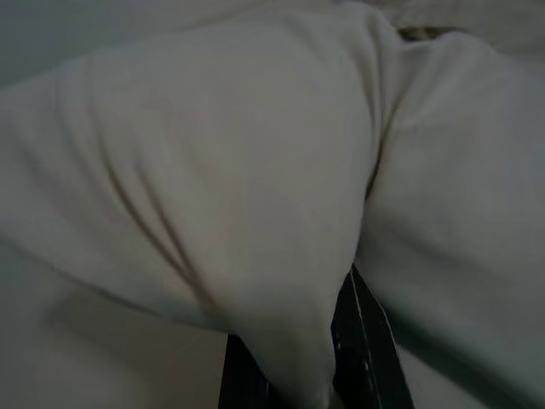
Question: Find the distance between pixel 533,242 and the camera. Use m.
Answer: As far as I can tell, pixel 533,242 is 0.078 metres from the camera.

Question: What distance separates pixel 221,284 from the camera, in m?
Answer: Pixel 221,284 lies at roughly 0.062 metres from the camera.

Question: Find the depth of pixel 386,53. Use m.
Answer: Looking through the camera, pixel 386,53 is about 0.109 metres away.

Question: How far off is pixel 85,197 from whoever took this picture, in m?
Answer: Pixel 85,197 lies at roughly 0.073 metres from the camera.

